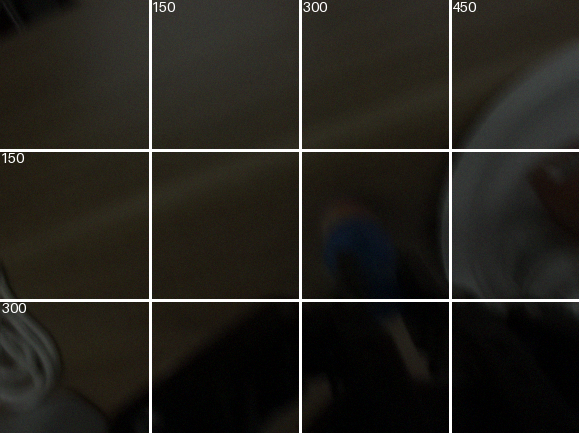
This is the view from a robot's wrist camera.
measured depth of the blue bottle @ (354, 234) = 18.4 cm
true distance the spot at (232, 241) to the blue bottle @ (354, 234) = 13.8 cm
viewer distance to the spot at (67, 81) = 28.1 cm
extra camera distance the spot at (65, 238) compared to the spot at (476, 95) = 5.8 cm
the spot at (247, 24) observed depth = 25.9 cm
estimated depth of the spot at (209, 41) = 26.4 cm
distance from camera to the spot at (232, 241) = 30.4 cm
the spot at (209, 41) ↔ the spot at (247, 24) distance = 2.5 cm
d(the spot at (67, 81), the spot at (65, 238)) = 10.9 cm
